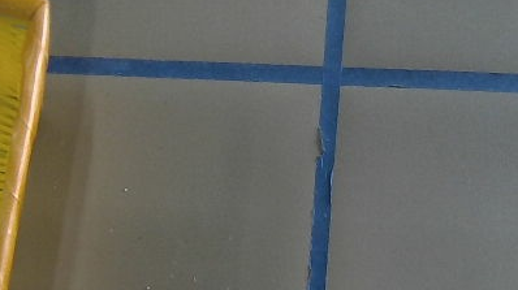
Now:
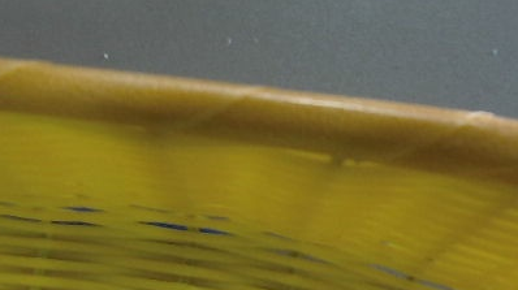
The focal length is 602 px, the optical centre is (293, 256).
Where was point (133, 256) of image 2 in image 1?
out of view
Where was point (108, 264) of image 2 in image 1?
out of view
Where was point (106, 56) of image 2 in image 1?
out of view
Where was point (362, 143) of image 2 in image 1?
out of view
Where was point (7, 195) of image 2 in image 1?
out of view
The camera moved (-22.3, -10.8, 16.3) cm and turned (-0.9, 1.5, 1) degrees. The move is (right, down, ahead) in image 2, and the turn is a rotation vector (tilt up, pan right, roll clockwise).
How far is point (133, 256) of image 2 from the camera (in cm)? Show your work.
Same point in image 1: out of view, so can't triangulate
Depth ≈ 17.5 cm
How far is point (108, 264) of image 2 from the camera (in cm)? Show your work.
Same point in image 1: out of view, so can't triangulate
Depth ≈ 17.5 cm
